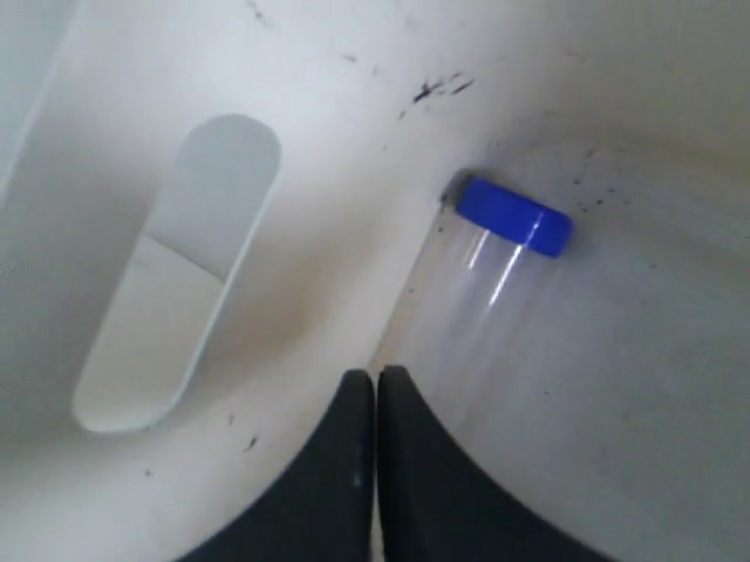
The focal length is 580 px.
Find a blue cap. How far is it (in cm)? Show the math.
Position in the image: (519, 219)
Edges: (462, 194), (566, 240)
Span in the image = sqrt((566 - 462)**2 + (240 - 194)**2) = 114 px
Real span ~ 3.4 cm
Distance from the camera = focal length * real span / span in the image = 580 * 3.4 / 114 = 17.3 cm
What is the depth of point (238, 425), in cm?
15.6
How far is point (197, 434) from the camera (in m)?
0.144
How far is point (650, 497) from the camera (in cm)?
15.8
